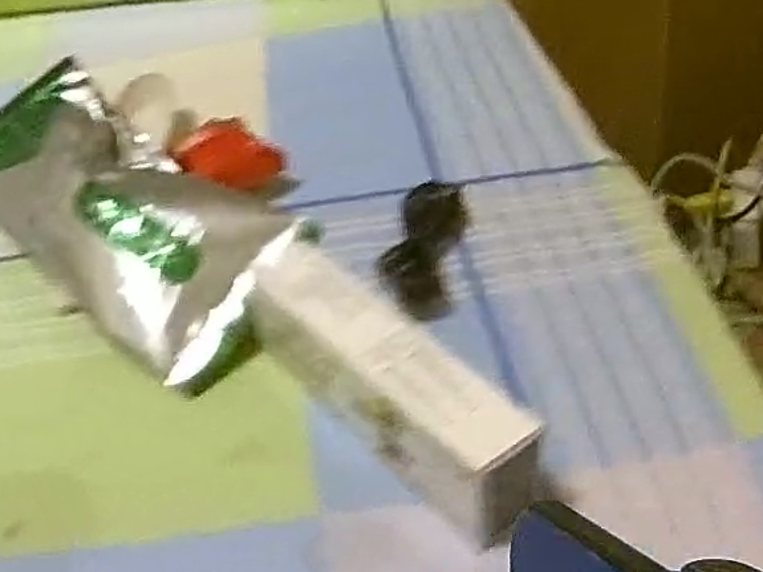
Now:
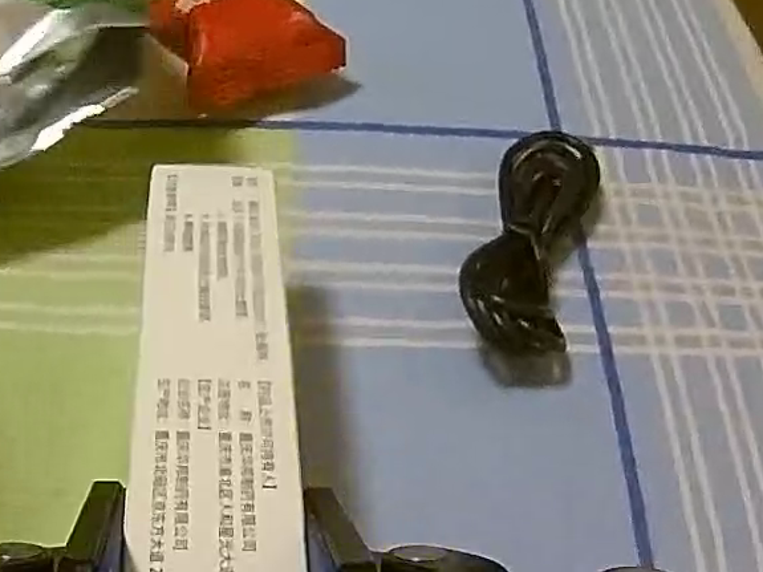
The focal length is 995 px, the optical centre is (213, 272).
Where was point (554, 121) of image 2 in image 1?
[434, 176]
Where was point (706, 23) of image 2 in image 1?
[536, 91]
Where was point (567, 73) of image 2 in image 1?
[442, 144]
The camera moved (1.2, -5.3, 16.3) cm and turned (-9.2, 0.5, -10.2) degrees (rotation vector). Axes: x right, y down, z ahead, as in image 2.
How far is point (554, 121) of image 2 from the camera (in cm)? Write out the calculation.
Same point in image 1: (434, 176)
Lens distortion: too large to triangulate
Depth by eye ~ 27.1 cm
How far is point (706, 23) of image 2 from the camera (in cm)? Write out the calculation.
Same point in image 1: (536, 91)
Lens distortion: too large to triangulate
Depth by eye ~ 30.5 cm
